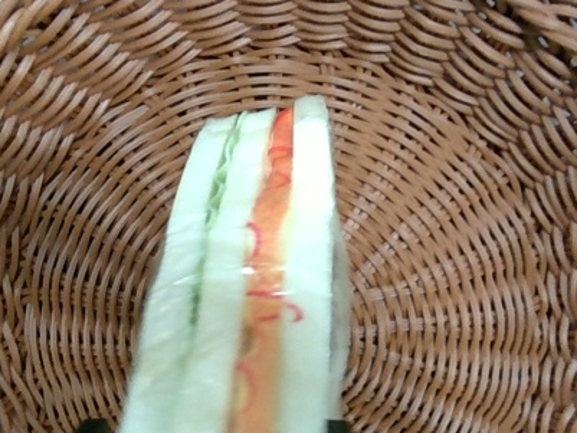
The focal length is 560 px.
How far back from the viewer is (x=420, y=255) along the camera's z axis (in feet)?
0.741

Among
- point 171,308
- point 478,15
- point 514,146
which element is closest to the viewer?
point 171,308

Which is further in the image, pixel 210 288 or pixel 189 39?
pixel 189 39

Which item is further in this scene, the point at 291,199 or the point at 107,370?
the point at 107,370

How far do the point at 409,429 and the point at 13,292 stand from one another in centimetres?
17.4

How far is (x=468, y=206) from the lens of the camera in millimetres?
223

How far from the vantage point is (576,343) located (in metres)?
0.216

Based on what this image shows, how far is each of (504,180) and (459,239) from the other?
2.9cm

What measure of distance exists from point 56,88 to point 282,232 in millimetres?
102

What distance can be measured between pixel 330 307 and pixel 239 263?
0.028 m

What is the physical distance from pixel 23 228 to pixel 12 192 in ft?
0.058

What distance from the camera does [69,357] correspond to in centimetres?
22.3

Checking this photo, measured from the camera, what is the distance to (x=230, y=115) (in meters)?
0.215

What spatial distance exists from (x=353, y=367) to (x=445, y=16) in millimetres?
135

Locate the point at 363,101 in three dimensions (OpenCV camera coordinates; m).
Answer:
(0.028, -0.044, 0.221)

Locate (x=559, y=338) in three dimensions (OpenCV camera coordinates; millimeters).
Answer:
(107, 49, 222)

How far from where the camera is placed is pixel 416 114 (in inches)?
8.80

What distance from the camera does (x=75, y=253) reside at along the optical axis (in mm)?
221

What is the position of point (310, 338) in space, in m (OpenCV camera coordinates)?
(0.006, 0.032, 0.144)

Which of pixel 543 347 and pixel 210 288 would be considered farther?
pixel 543 347

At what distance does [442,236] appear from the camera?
22.4 cm

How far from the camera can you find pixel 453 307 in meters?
0.227

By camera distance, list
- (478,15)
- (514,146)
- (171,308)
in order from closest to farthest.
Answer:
(171,308) → (478,15) → (514,146)
